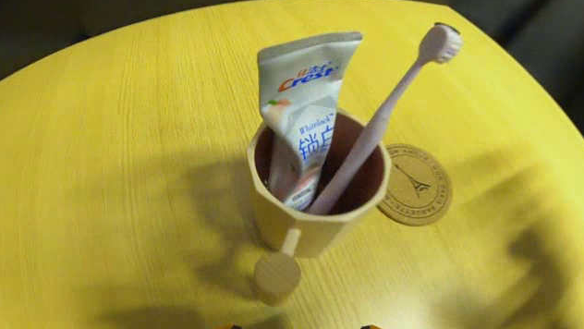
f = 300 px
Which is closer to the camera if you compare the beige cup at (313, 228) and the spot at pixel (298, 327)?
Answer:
beige cup at (313, 228)
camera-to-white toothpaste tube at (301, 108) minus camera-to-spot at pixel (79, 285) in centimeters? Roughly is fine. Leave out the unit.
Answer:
-5
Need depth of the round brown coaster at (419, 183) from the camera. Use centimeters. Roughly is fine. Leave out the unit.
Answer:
27
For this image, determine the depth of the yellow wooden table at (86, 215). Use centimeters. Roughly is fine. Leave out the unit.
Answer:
22
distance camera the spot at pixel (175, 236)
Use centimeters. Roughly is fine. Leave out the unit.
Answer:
22
